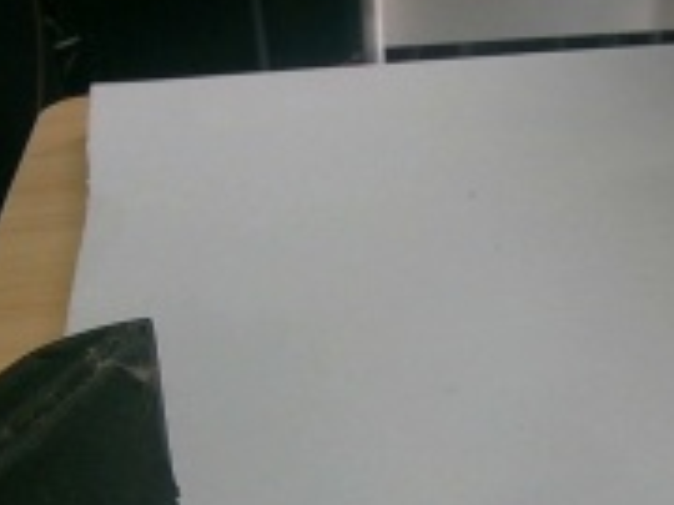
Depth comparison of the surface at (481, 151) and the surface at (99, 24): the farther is the surface at (99, 24).
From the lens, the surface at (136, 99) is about 40.0 cm away.
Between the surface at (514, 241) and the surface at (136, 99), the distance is 21.3 cm.
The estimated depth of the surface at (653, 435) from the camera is 17.7 cm.
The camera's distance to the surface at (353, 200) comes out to 29.4 cm.
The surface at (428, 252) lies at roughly 25.9 cm from the camera.
